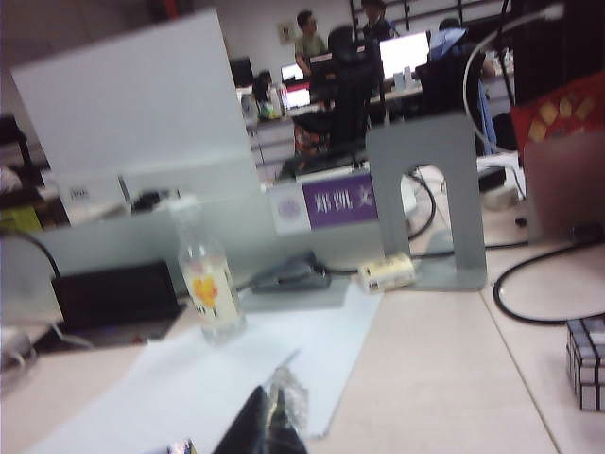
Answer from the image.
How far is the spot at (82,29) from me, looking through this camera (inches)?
171.2 in
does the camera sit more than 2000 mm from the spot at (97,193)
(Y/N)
N
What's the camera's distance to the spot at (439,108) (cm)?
345.7 cm
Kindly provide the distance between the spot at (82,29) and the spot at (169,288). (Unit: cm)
462.4 cm
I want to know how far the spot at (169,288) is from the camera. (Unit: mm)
753 mm
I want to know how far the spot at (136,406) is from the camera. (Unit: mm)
526 mm
